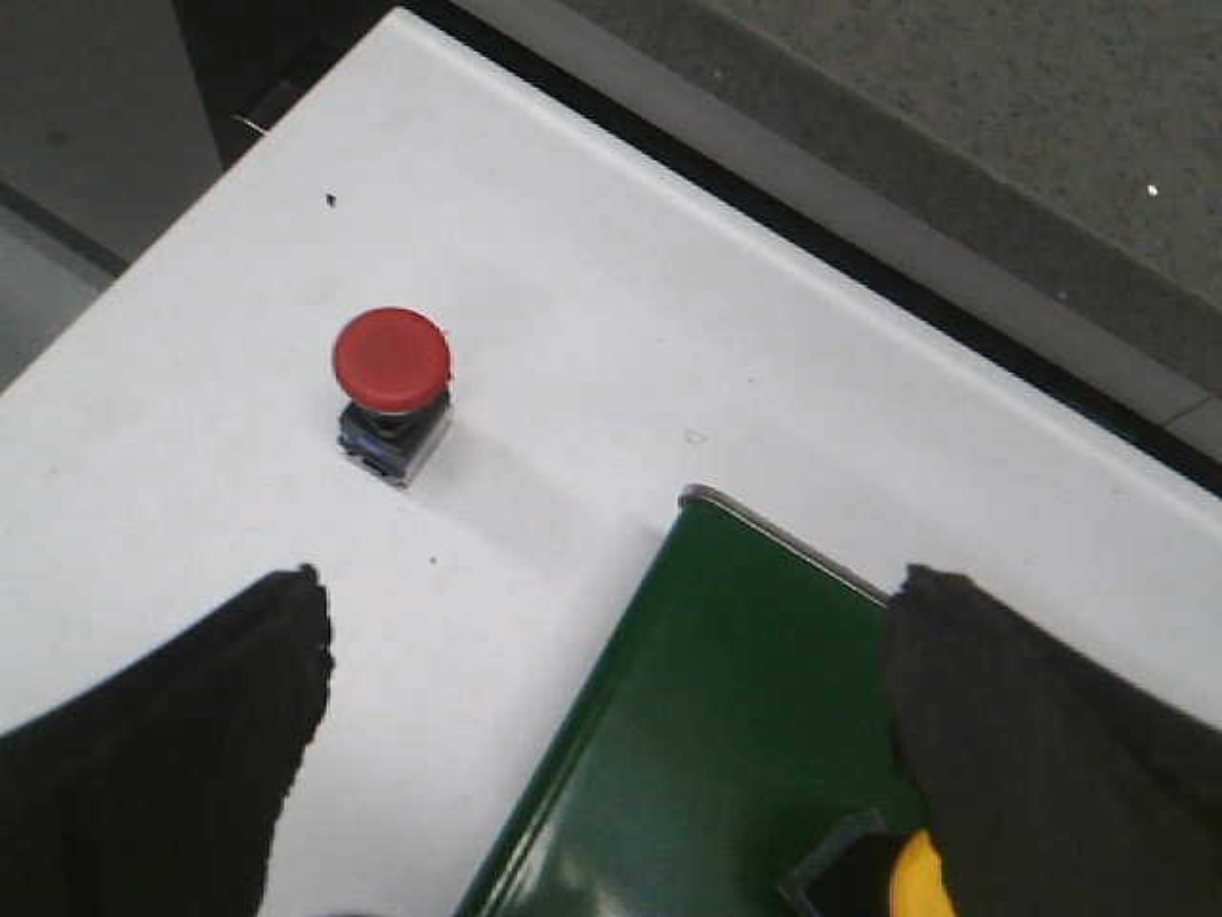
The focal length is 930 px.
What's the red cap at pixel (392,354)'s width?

Roughly 3.6 cm.

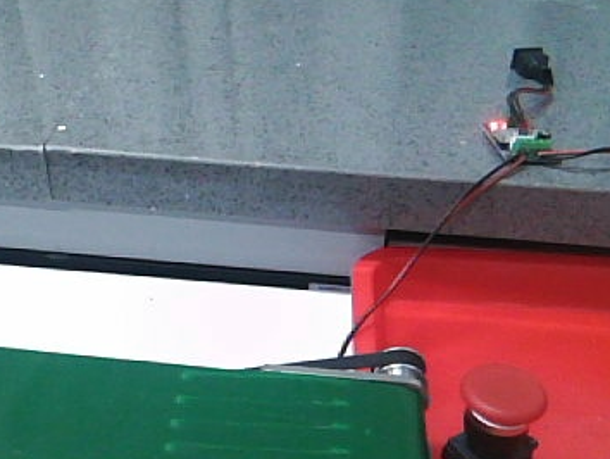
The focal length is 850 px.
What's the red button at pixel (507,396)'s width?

Roughly 3.6 cm.

